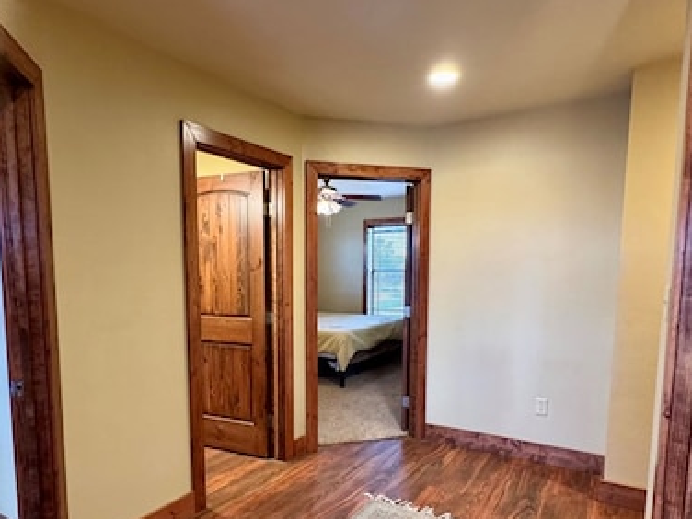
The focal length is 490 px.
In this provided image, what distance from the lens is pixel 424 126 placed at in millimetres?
3726

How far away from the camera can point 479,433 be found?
11.5 ft

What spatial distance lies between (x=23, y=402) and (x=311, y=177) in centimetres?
228

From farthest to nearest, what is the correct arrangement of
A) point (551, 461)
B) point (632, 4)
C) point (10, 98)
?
point (551, 461) → point (632, 4) → point (10, 98)

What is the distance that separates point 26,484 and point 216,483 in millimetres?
1362

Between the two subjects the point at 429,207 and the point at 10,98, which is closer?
the point at 10,98

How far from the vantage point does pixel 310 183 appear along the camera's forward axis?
11.4ft

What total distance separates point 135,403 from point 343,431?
2075 millimetres

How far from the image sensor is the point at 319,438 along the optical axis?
145 inches

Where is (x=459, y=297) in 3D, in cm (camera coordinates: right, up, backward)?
(81, -30, -362)

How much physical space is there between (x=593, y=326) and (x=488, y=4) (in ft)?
6.76

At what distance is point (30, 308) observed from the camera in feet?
5.66

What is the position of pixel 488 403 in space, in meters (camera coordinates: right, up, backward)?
(1.02, -1.06, -3.49)

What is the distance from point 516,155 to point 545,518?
2261mm

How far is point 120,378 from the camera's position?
212 cm

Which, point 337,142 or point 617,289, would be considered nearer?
point 617,289

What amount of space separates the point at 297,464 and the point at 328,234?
17.4 feet

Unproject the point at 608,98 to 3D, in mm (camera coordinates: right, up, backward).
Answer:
(1560, 935, -3195)

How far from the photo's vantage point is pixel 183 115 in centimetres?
255

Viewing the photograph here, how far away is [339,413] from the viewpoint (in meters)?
4.35

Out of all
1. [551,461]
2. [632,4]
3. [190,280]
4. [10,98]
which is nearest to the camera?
[10,98]

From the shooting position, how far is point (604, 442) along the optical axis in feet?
10.1

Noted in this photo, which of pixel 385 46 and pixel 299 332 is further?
pixel 299 332
